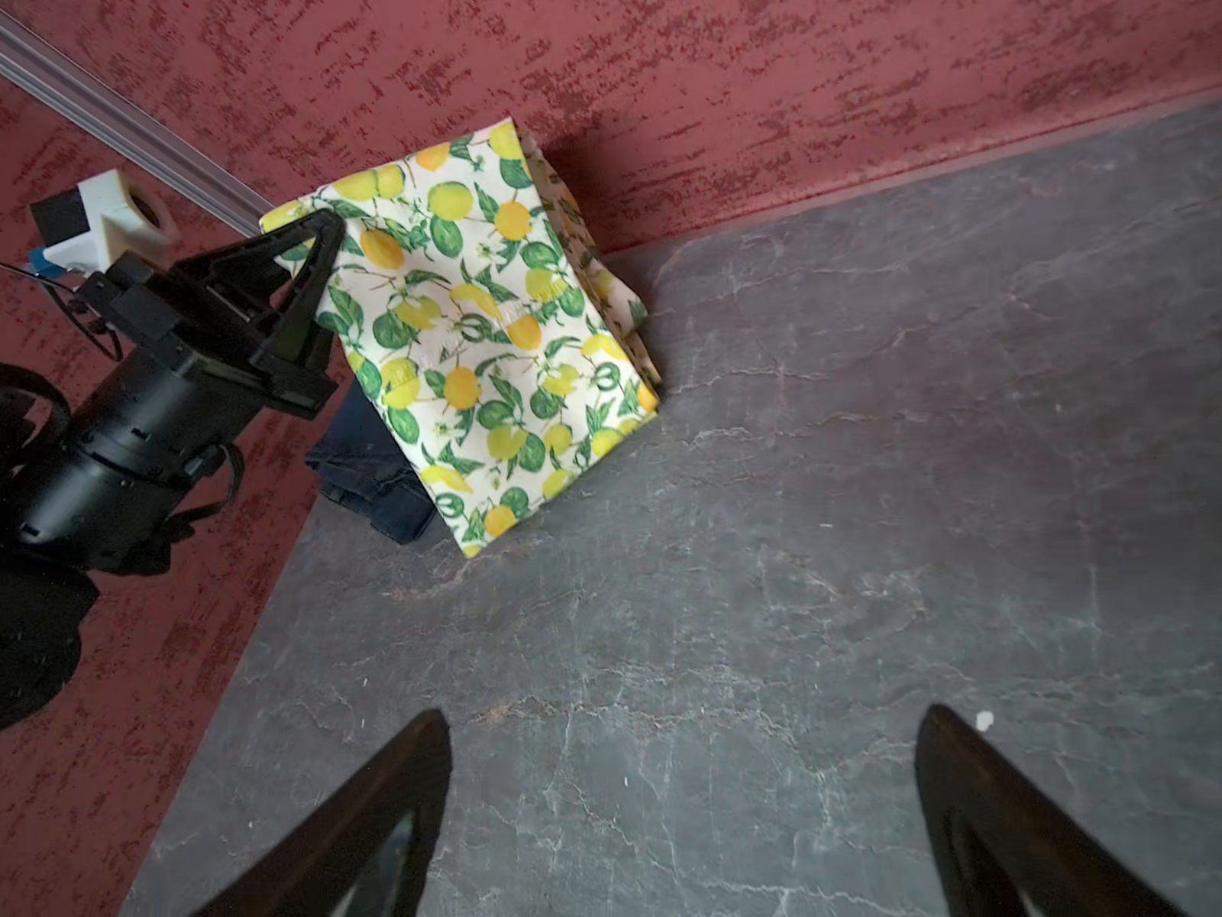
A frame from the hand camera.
Q: Edge to edge, how wide is the lemon skirt, in centimeters? Leave out the unit.
A: 16.7
Q: How far is the lemon skirt from me, looking through this camera, in centimeters? Leave out the unit.
A: 31.9
